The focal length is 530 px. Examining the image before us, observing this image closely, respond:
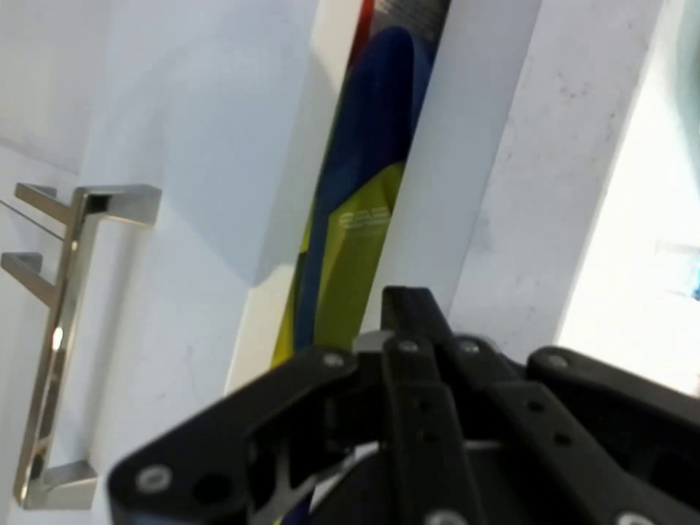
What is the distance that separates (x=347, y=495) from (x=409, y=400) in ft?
0.071

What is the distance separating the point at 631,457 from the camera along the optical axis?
0.112 m

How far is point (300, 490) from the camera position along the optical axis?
4.42 inches

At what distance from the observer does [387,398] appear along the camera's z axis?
3.96 inches

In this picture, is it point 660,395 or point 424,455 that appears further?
point 660,395

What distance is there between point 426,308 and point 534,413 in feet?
0.187

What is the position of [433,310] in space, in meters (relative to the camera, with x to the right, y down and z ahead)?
(0.023, 0.013, 0.151)

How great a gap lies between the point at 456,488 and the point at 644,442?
53 millimetres

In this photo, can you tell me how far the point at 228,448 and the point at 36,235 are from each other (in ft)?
1.460

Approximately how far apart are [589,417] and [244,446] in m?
0.073

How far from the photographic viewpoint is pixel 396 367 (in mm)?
119

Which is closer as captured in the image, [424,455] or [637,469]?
[424,455]

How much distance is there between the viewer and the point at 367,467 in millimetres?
91

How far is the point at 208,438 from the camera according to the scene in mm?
93

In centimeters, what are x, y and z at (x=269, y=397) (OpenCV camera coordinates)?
(-1.6, 2.7, 10.5)

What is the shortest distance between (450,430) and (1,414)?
0.539 meters

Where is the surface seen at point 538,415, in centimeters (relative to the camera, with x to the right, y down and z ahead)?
(3.3, 2.7, 9.7)

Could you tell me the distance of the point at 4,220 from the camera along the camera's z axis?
507 mm

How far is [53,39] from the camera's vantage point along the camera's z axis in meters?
0.481

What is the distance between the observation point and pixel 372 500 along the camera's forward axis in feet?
0.274
